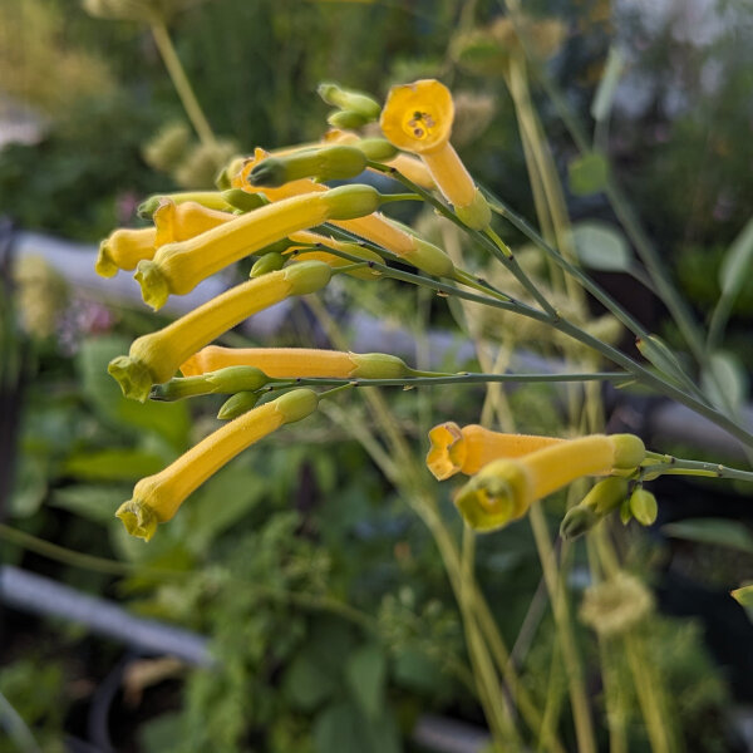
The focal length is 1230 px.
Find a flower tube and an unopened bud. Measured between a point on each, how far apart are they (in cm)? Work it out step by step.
Flower tube: at (244, 240), depth ≈ 17.8 cm
Unopened bud: at (309, 166), depth ≈ 17.9 cm
Gap across the image ≈ 1.4 cm
Depth gap = 17.9 − 17.8 = 0.1 cm
Total distance = √(gap across the image² + depth gap²) = √(1.4² + 0.1²) = 1.4 cm
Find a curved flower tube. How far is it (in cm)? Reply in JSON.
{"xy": [299, 363], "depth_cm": 20.0}
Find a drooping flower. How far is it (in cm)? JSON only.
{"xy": [208, 326], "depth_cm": 17.8}
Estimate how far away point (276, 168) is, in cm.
17.2
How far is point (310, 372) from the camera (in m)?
0.201
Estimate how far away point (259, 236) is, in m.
0.179
